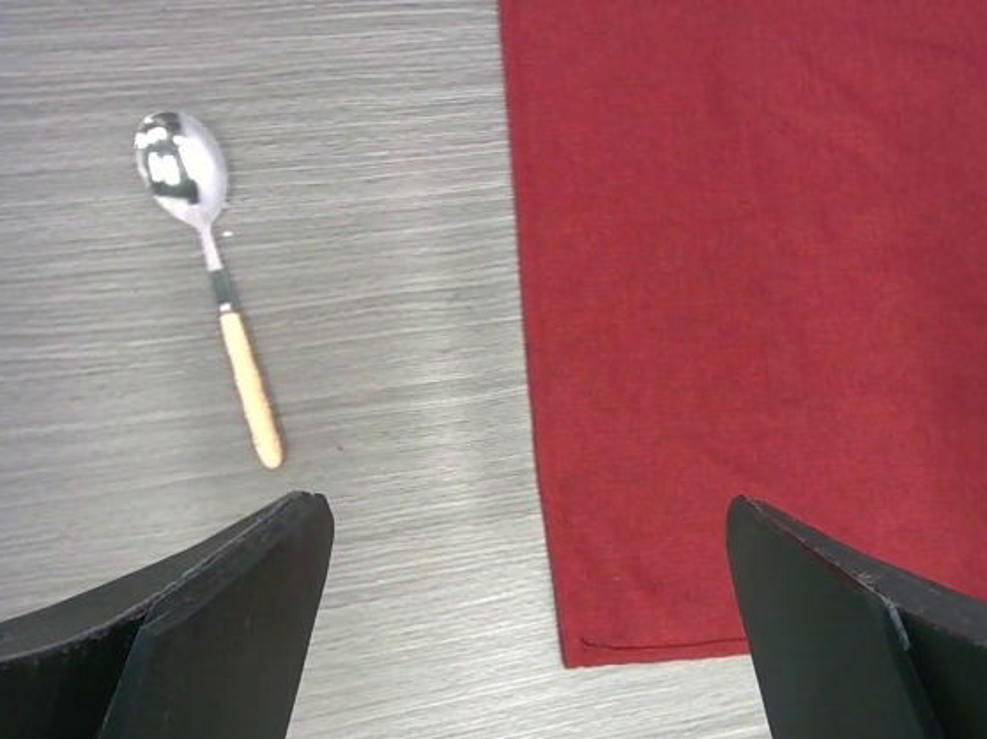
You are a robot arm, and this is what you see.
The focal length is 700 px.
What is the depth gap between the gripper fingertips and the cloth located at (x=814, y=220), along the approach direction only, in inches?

9.6 in

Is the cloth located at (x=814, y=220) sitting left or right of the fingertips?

right

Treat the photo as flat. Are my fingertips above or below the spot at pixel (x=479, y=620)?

above

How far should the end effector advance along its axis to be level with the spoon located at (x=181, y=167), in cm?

21.1 cm

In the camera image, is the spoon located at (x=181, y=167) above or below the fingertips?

above

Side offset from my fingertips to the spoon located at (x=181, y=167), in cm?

left 15.9 cm

